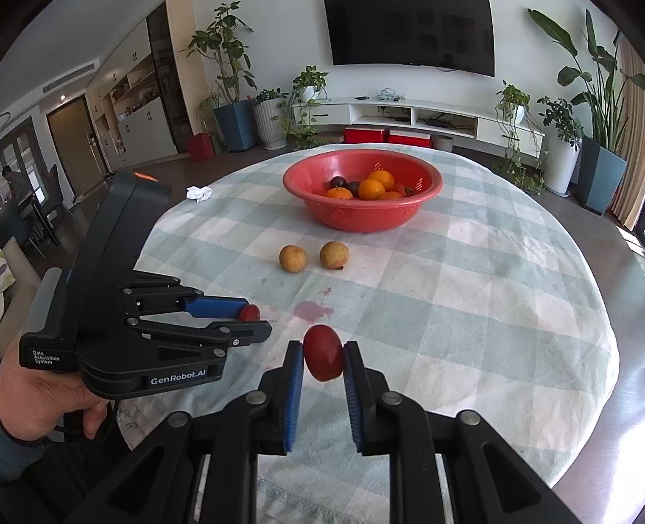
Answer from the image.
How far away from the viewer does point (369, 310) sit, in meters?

~0.216 m

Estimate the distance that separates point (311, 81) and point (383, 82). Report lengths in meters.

~0.612 m

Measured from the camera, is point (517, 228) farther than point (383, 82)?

no

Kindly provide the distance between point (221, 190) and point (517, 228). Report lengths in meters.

~0.493 m

